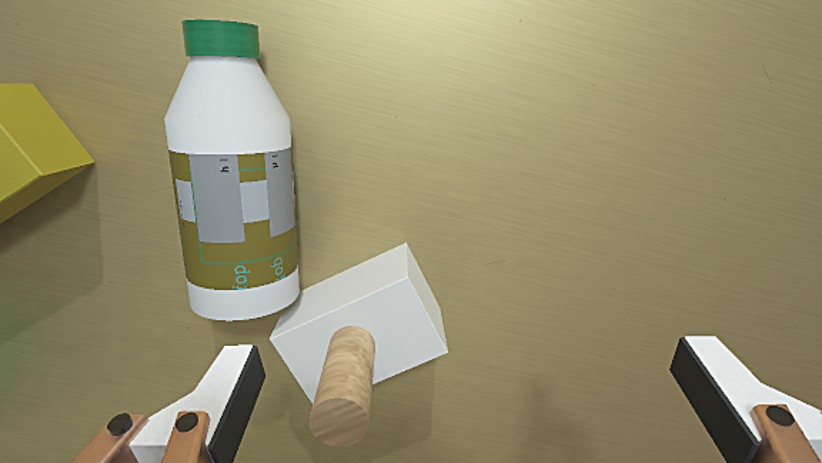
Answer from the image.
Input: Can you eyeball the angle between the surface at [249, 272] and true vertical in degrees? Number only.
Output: 66
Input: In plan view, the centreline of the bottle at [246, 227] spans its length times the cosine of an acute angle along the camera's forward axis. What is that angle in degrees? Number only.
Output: 6
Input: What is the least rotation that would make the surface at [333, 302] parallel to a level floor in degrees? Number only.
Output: 89
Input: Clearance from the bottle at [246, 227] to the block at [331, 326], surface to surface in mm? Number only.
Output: 7
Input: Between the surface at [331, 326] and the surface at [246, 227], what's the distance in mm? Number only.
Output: 60
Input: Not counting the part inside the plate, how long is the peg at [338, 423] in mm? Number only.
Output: 51
